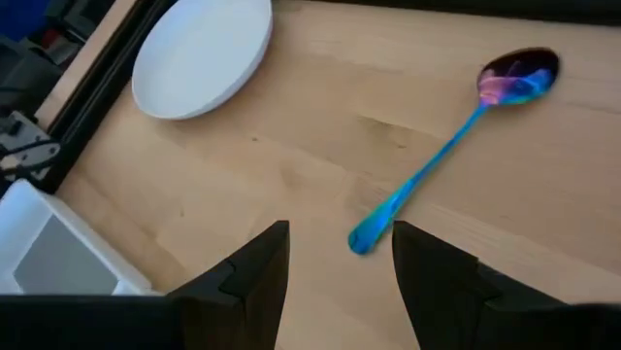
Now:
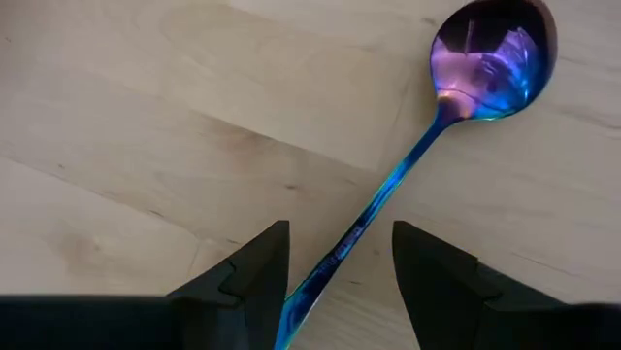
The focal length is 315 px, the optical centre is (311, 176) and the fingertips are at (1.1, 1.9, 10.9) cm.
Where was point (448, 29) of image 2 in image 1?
[489, 67]
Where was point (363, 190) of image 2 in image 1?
[437, 146]
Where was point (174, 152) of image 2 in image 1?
[340, 131]
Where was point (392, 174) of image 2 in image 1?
[454, 137]
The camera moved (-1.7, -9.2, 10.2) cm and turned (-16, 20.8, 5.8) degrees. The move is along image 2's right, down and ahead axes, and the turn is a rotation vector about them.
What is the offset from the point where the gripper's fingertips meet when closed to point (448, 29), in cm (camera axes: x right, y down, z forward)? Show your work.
Same point in image 1: (489, 67)
Lens distortion: small
Corrected for the turn = (489, 67) rotated by (16, -20.8, -5.8) degrees = (357, -36)
Shift in x = 357 − 448 = -91 px
Pixels from centre = 357 − 311 = 46 px
Depth = (focal length × move right − pixels from centre × move ahead) ÷ shift = (315 × (-1.7) − 46 × 10.2) ÷ (-91) = (-535.5 − 469.2) ÷ (-91) = -1004.7 ÷ (-91) = 11.0 cm
Right of the camera = (x − centre x) × depth ÷ focal length = (448 − 311) × 11.0 ÷ 315 = 4.8 cm
Down from the camera = (y − centre y) × depth ÷ focal length = (29 − 176) × 11.0 ÷ 315 = -5.1 cm
From the fingertips = (right, down, depth) − fingertips = (4.8, -5.1, 11.0) − (1.1, 1.9, 10.9) = (3.7, -7.0, 0.1) cm
Between the fingers? no
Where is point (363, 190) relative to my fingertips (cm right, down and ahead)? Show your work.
Same point in image 1: (437, 146)
Lens distortion: small
Corrected for the turn = (437, 146) rotated by (16, -20.8, -5.8) degrees = (312, 50)
Shift in y = 50 − 190 = -140 px
Pixels from centre = 50 − 176 = -126 px
Depth = (focal length × move down − pixels from centre × move ahead) ÷ shift = (315 × (-9.2) − (-126) × 10.2) ÷ (-140) = (-2898 − (-1285.2)) ÷ (-140) = -1612.8 ÷ (-140) = 11.5 cm
Right of the camera = (x − centre x) × depth ÷ focal length = (363 − 311) × 11.5 ÷ 315 = 1.9 cm
Down from the camera = (y − centre y) × depth ÷ focal length = (190 − 176) × 11.5 ÷ 315 = 0.5 cm
From the fingertips = (right, down, depth) − fingertips = (1.9, 0.5, 11.5) − (1.1, 1.9, 10.9) = (0.8, -1.4, 0.6) cm
Between the fingers? maybe
